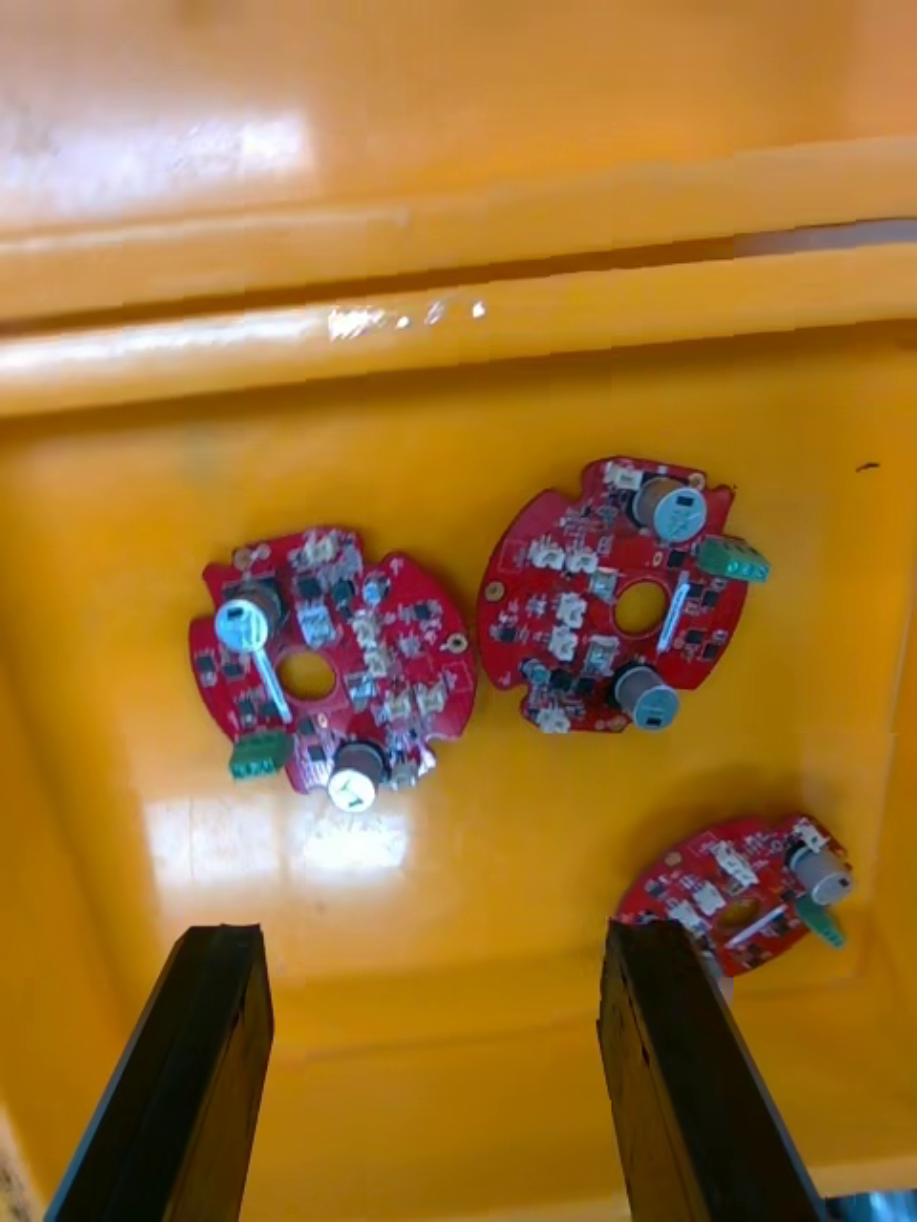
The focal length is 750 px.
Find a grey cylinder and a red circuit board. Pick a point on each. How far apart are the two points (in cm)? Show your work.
Grey cylinder: pixel (669, 510), depth ~ 21.0 cm
Red circuit board: pixel (405, 669), depth ~ 23.7 cm
Offset across the image ~ 8.8 cm
Depth offset = 23.7 - 21.0 = 2.7 cm
Total distance = sqrt(offset across the image**2 + depth offset**2) = sqrt(8.8**2 + 2.7**2) = 9.2 cm
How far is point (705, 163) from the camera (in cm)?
14.5
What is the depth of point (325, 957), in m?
0.291
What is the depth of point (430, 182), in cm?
20.2
